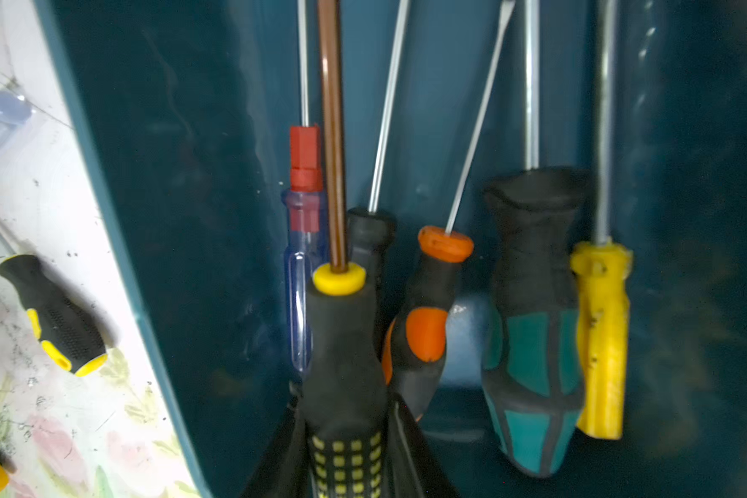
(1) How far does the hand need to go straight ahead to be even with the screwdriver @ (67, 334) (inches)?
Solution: 2.7
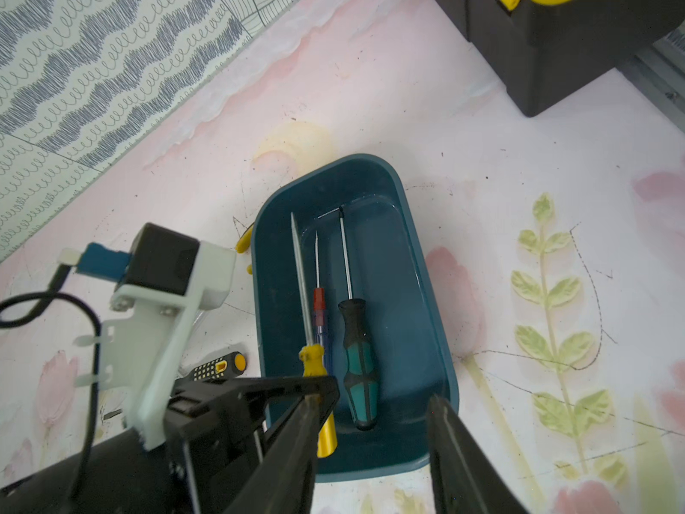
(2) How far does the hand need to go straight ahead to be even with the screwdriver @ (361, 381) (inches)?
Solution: 4.7
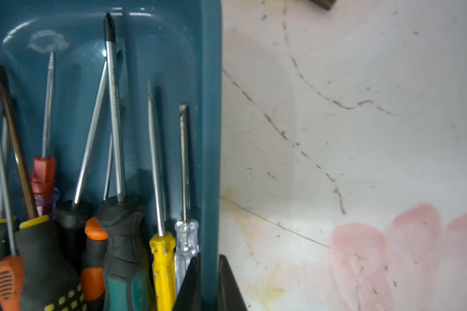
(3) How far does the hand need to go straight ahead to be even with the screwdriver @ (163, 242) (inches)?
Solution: 0.8
